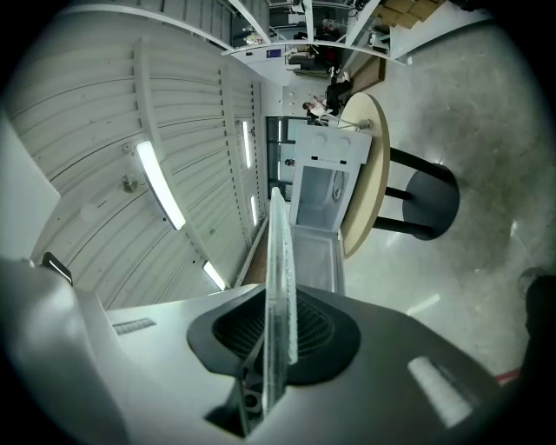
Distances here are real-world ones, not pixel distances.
Input: Based on this photo, what's the distance between the spot at pixel column 381, row 254 and the spot at pixel column 195, row 147?
Output: 3.44 meters.
Input: How much farther from the viewer is the spot at pixel column 250, row 172 than the spot at pixel column 317, row 148?
Output: 4.37 meters.
Input: Can you tell me whether the spot at pixel column 381, row 254 or the spot at pixel column 301, row 102 is closer to the camera?
Output: The spot at pixel column 381, row 254.
Input: Depth of the spot at pixel column 222, row 216 from the viewer?
Output: 3.56 meters.
